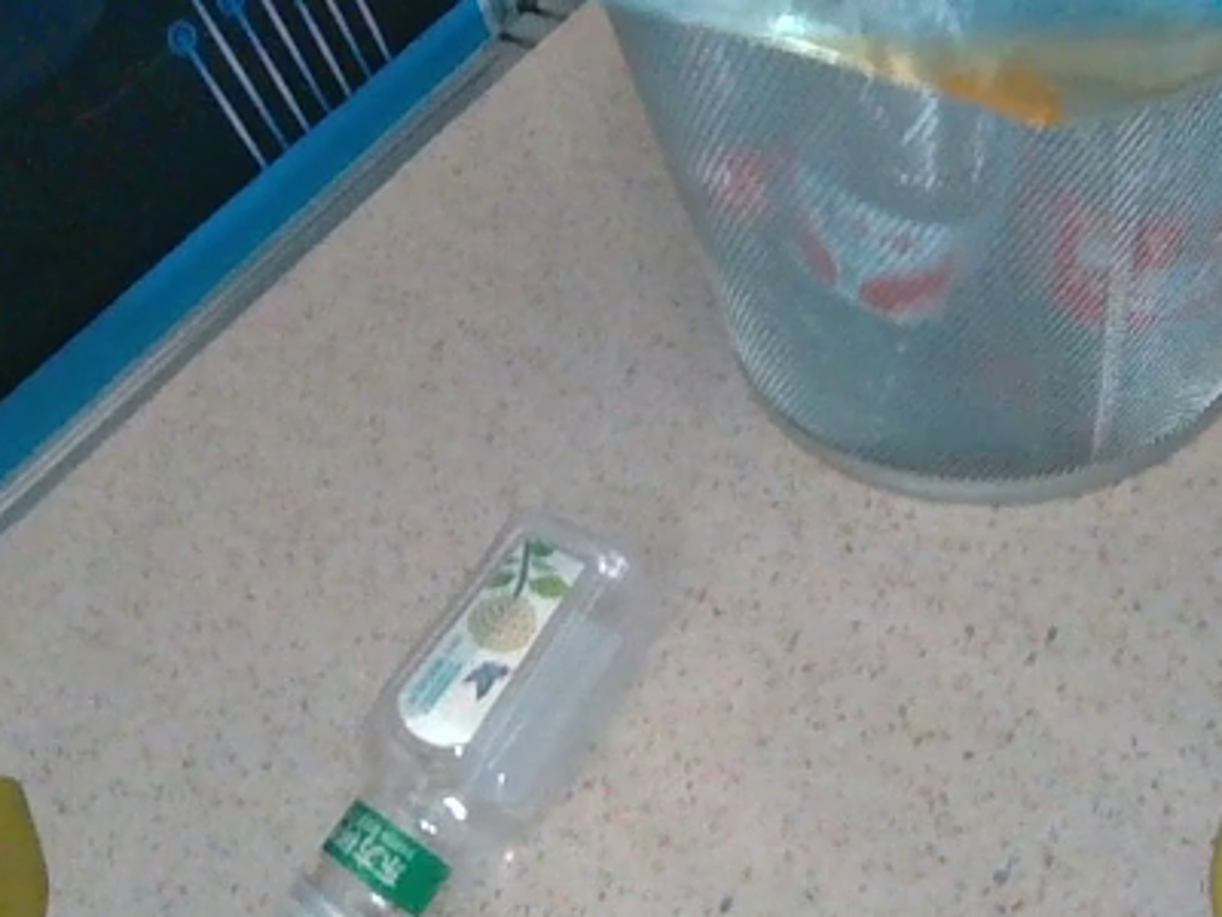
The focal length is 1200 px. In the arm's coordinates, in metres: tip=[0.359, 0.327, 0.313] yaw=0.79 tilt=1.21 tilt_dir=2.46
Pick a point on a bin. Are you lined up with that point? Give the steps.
Bin: pixel (997, 258)
Going straight down, the gripper lands: below the image
Error right in the image ≈ 0.071 m
Error up in the image ≈ 0.218 m
Image right, in the arm's axes = (cos(yaw), sin(yaw)) = (cos(0.79), sin(0.79)) = (0.704, 0.710)
Image up, in the arm's axes = (-sin(yaw), cos(yaw)) = (-0.710, 0.704)
Move = error right × image right + error up × image up = 0.071 × (0.704, 0.710) + 0.218 × (-0.710, 0.704) = (-0.105, 0.204) m
Goal = tip + move = (0.359, 0.327) + (-0.105, 0.204) = (0.254, 0.531) m
Length of the move = √((-0.105)² + 0.204²) = 0.229 m
Lined up (within 0.02 m)? 0.229 ≥ 0.02, so no
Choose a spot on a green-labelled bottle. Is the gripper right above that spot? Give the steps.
Green-labelled bottle: pixel (462, 747)
Going straight down, the gripper lands: below the image
Error right in the image ≈ -0.113 m
Error up in the image ≈ 0.134 m
Image right, in the arm's axes = (cos(yaw), sin(yaw)) = (cos(0.79), sin(0.79)) = (0.704, 0.710)
Image up, in the arm's axes = (-sin(yaw), cos(yaw)) = (-0.710, 0.704)
Move = error right × image right + error up × image up = -0.113 × (0.704, 0.710) + 0.134 × (-0.710, 0.704) = (-0.175, 0.014) m
Goal = tip + move = (0.359, 0.327) + (-0.175, 0.014) = (0.184, 0.341) m
Length of the move = √((-0.175)² + 0.014²) = 0.176 m
Lined up (within 0.02 m)? 0.176 ≥ 0.02, so no
